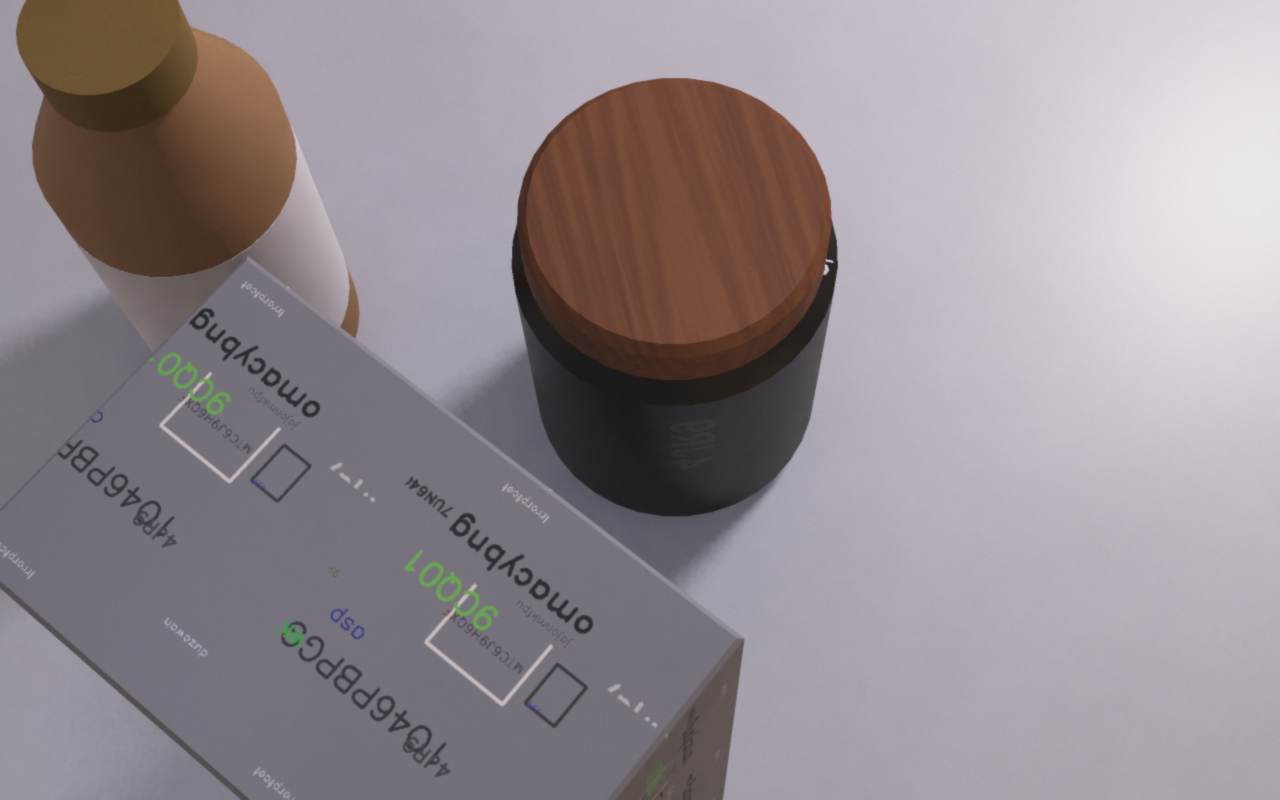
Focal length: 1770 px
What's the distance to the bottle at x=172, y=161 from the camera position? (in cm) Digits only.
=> 34
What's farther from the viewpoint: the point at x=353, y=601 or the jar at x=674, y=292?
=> jar at x=674, y=292
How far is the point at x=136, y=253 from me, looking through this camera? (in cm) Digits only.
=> 35
